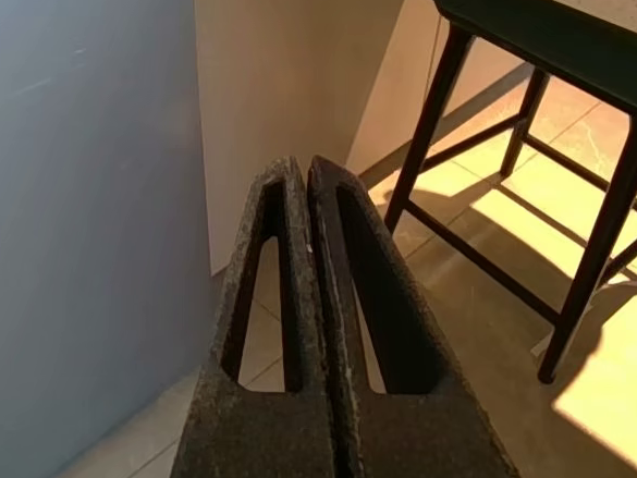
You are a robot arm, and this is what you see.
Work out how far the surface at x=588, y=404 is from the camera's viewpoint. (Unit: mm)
1320 mm

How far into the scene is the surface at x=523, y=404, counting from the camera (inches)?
51.8 in

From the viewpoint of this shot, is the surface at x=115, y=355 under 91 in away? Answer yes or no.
yes

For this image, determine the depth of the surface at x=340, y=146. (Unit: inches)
56.4 in

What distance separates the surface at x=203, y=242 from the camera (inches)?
41.6 in

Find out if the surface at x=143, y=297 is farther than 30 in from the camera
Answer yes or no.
yes

